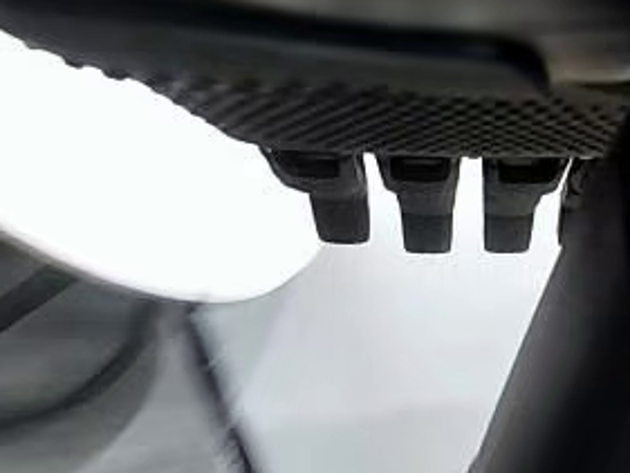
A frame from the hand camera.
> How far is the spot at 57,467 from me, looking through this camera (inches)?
I'd say 36.8 in.
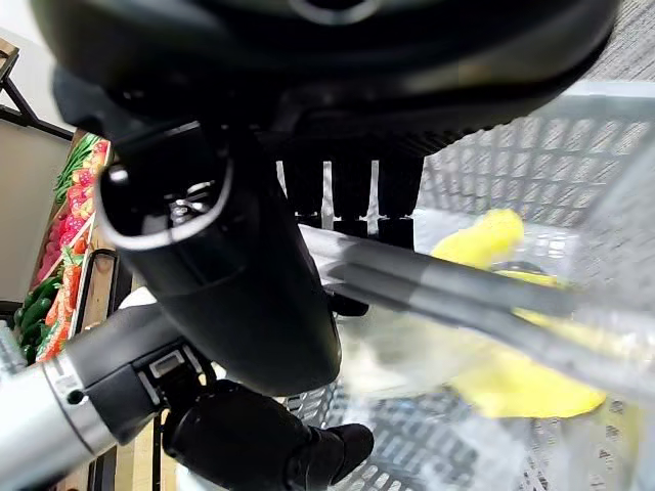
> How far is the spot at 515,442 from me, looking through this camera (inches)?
I'd say 10.0 in.
